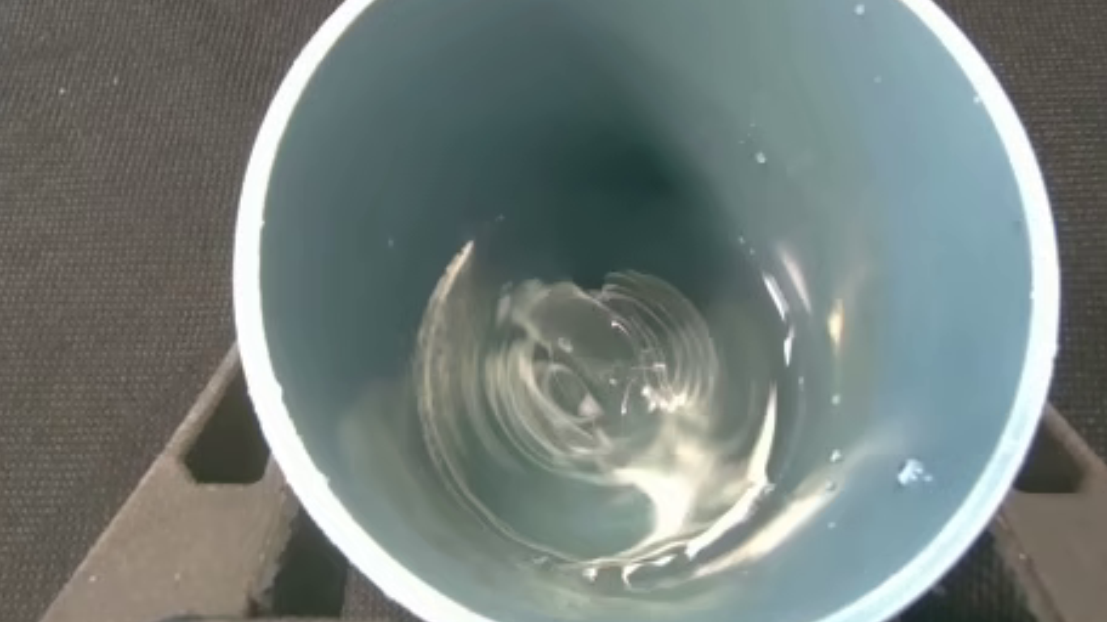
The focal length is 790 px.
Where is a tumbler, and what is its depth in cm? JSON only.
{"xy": [362, 125], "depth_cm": 9.0}
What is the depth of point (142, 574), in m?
0.076
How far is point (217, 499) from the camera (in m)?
0.084
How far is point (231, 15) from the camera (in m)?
0.195
